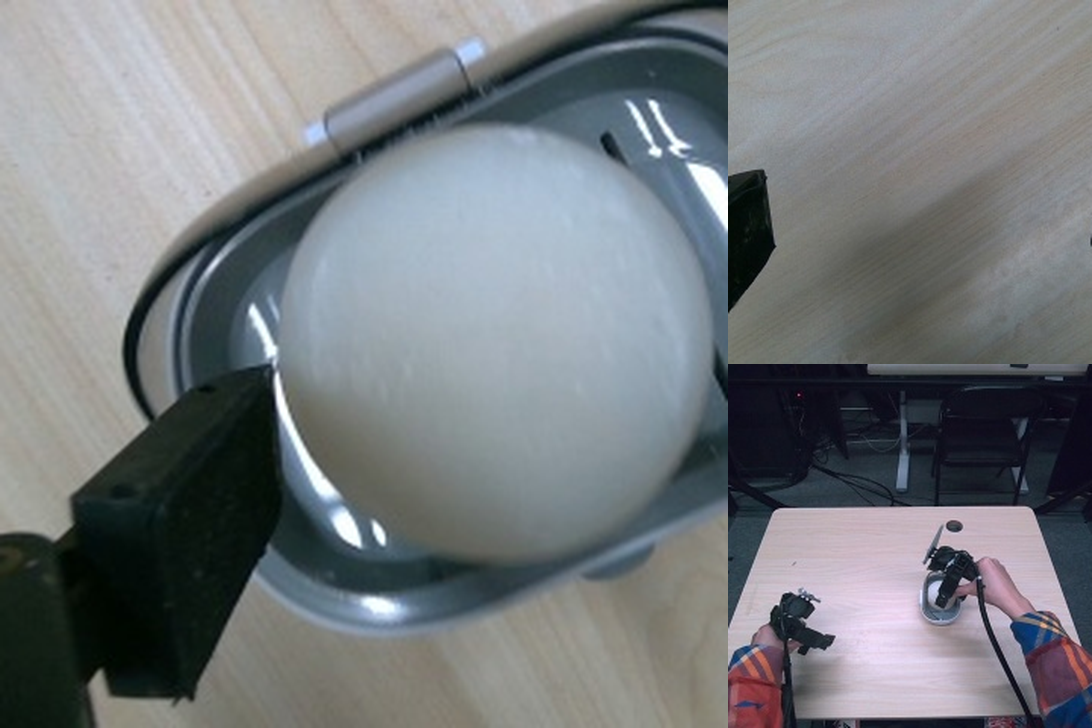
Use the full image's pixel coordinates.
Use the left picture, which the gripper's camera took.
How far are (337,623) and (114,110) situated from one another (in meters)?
0.140

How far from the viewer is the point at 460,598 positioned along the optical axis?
0.549ft

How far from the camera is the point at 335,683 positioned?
0.181 m

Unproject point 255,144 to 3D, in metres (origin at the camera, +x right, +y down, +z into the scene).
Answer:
(-0.025, -0.053, 0.164)

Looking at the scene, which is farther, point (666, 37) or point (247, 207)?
point (247, 207)

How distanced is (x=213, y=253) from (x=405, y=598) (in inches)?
3.81

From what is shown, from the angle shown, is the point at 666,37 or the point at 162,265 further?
the point at 162,265

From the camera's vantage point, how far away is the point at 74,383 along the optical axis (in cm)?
18.2

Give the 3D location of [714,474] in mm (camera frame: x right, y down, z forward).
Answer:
(85, 27, 148)

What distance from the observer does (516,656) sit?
17.1 centimetres

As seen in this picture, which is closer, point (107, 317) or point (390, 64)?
point (390, 64)

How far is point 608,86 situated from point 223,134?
9.2 centimetres

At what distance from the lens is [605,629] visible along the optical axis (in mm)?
165

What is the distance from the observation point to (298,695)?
0.601 ft

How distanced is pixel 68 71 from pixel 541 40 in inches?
4.44

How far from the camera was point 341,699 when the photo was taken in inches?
7.13

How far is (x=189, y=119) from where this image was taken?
16.6 centimetres

